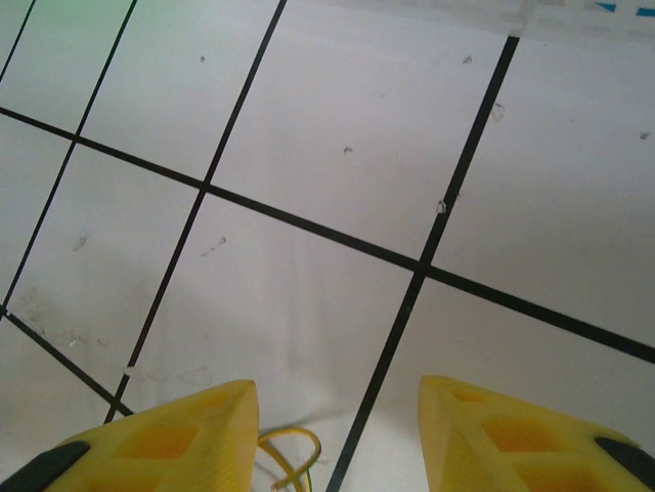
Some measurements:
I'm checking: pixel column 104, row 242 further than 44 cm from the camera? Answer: Nope
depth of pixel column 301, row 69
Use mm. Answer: Maybe 164 mm.
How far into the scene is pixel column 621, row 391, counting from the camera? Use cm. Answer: Roughly 10.4 cm.
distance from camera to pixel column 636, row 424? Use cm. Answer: Somewhere near 10.2 cm.
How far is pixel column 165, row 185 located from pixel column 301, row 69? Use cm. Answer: Straight line: 7.9 cm.
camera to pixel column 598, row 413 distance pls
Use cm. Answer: Estimated at 10.5 cm.
